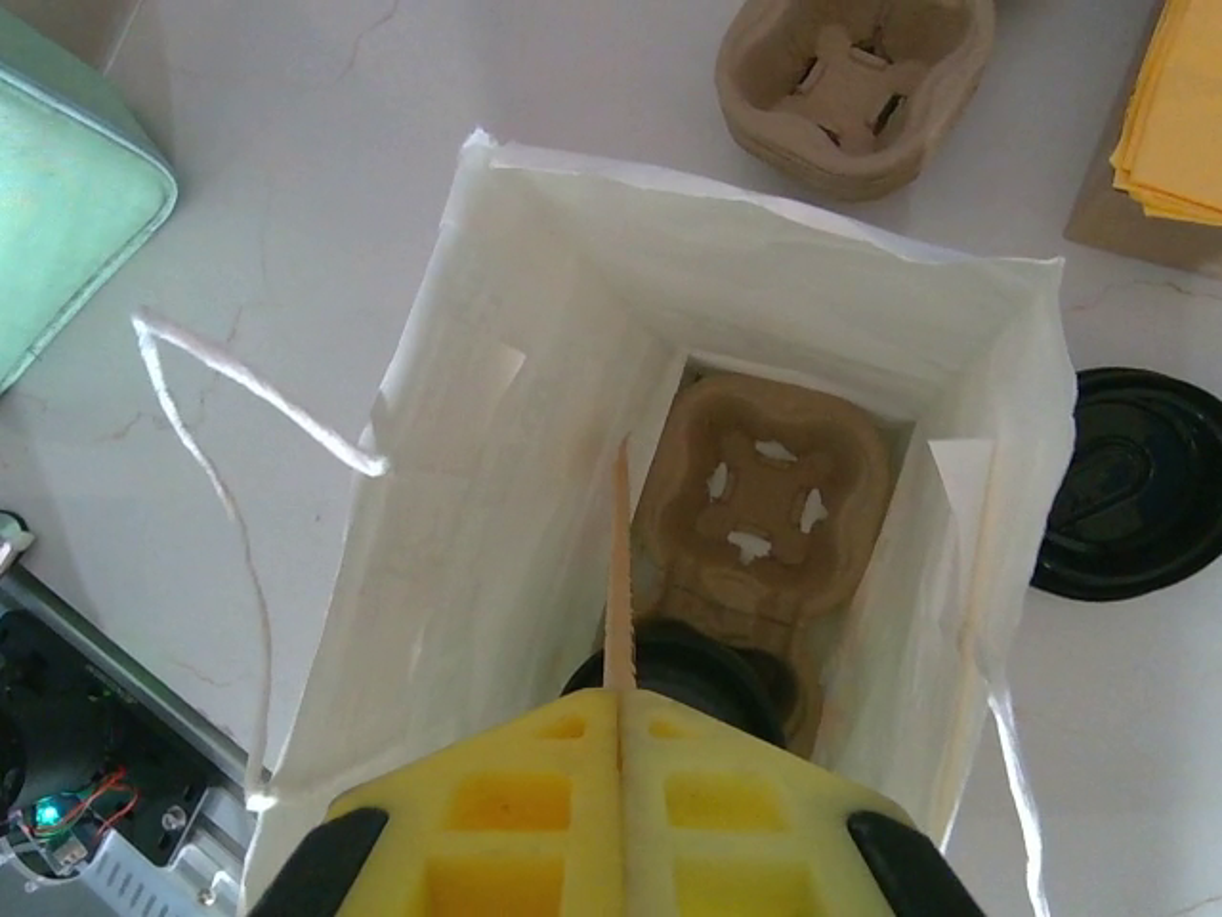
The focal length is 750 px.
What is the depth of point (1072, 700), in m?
0.35
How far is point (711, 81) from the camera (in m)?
0.41
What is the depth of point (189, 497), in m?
0.48
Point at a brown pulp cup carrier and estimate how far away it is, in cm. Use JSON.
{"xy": [837, 90], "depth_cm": 36.3}
